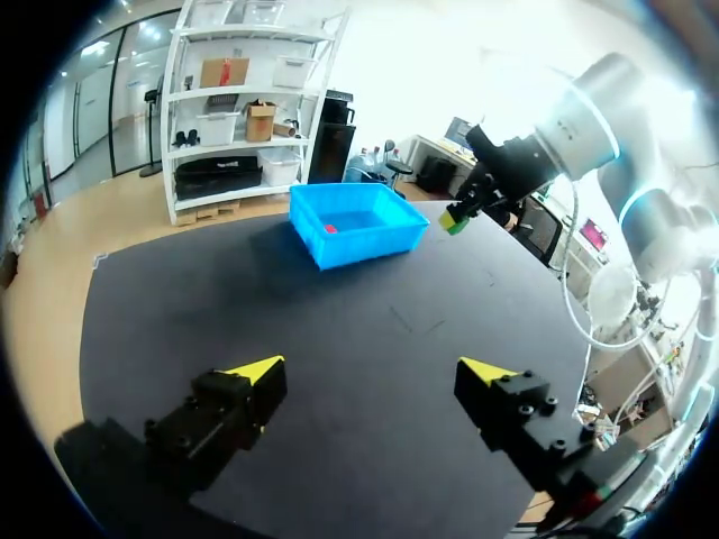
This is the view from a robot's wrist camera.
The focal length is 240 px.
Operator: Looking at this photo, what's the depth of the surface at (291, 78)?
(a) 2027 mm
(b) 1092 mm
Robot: (b) 1092 mm
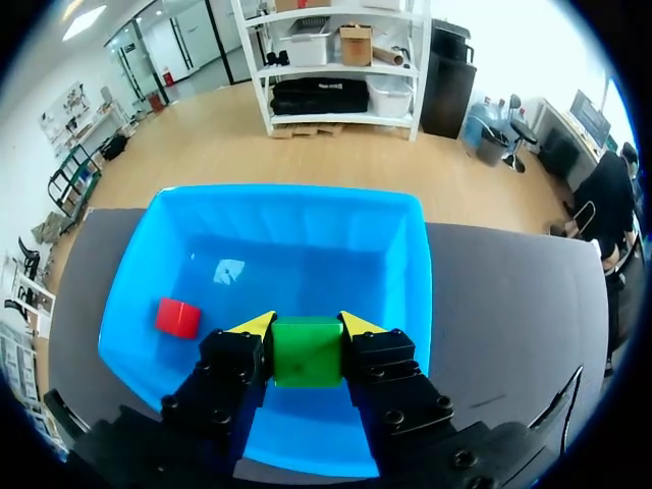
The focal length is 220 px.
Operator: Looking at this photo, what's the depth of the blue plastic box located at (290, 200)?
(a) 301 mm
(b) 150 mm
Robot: (b) 150 mm
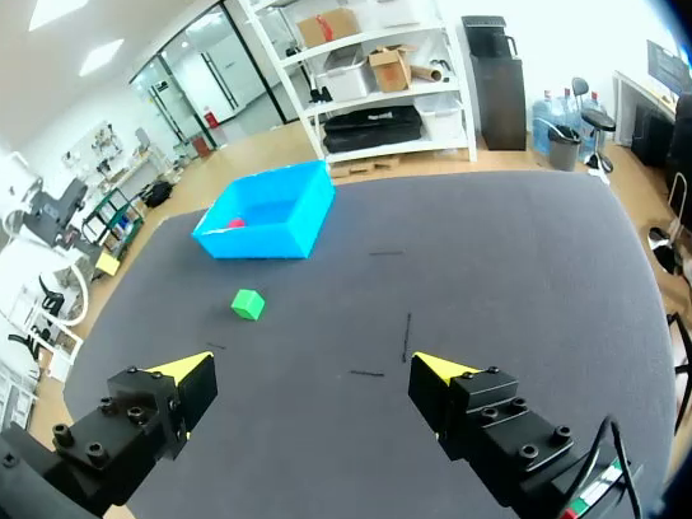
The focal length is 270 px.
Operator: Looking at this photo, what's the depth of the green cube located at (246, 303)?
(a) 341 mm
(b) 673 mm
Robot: (a) 341 mm
